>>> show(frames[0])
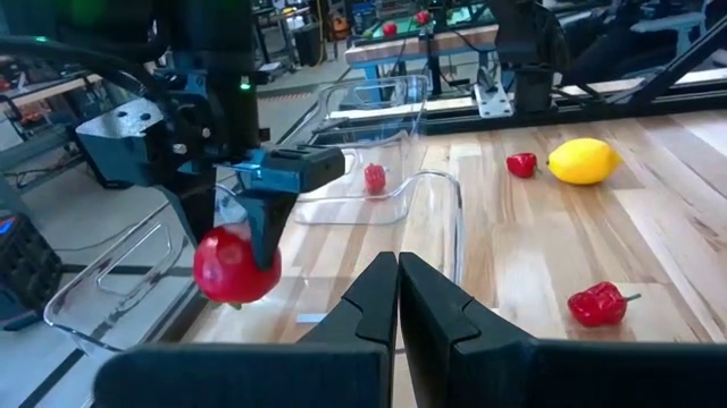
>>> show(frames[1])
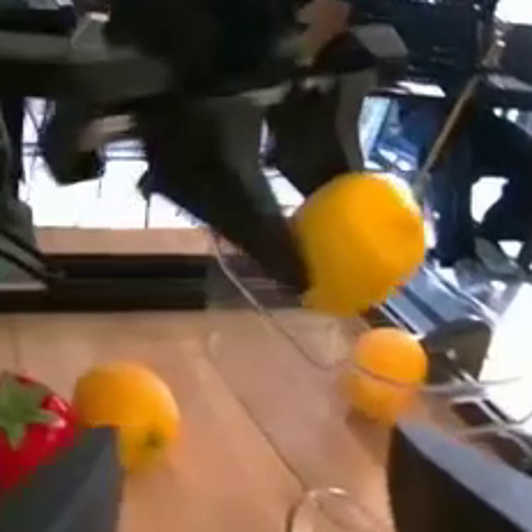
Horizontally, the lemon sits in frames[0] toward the right.
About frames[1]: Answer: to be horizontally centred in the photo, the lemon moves left.
